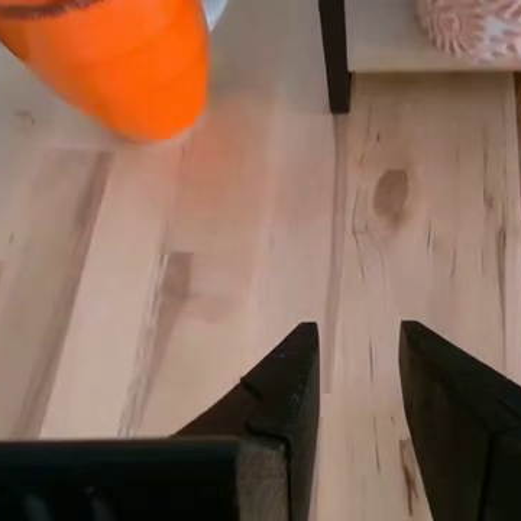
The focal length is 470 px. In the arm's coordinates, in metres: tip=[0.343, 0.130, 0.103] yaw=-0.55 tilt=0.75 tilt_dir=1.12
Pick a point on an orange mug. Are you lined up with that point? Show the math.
Orange mug: pixel (115, 51)
Going straight down, the gripper lands at: (364, 395)
Error right in the picture ≈ -0.092 m
Error up in the picture ≈ 0.120 m
Picture right, in the arm's axes = (cos(yaw), sin(yaw)) = (cos(-0.55), sin(-0.55)) = (0.853, -0.523)
Picture up, in the arm's axes = (-sin(yaw), cos(yaw)) = (0.523, 0.853)
Move = error right * picture right + error up * picture up = -0.092 * (0.853, -0.523) + 0.120 * (0.523, 0.853) = (-0.016, 0.150) m
Goal = tip + move = (0.343, 0.130) + (-0.016, 0.150) = (0.327, 0.280) m
Length of the move = sqrt((-0.016)^2 + 0.150^2) = 0.151 m
Lined up (within 0.02 m)? 0.151 >= 0.02, so no
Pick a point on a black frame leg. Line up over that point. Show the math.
Black frame leg: pixel (336, 67)
Going straight down, the gripper lands at: (364, 395)
Error right in the picture ≈ -0.009 m
Error up in the picture ≈ 0.140 m
Picture right, in the arm's axes = (cos(yaw), sin(yaw)) = (cos(-0.55), sin(-0.55)) = (0.853, -0.523)
Picture up, in the arm's axes = (-sin(yaw), cos(yaw)) = (0.523, 0.853)
Move = error right * picture right + error up * picture up = -0.009 * (0.853, -0.523) + 0.140 * (0.523, 0.853) = (0.066, 0.124) m
Goal = tip + move = (0.343, 0.130) + (0.066, 0.124) = (0.409, 0.254) m
Length of the move = sqrt(0.066^2 + 0.124^2) = 0.140 m
Lined up already (within 0.02 m)? 0.140 >= 0.02, so no
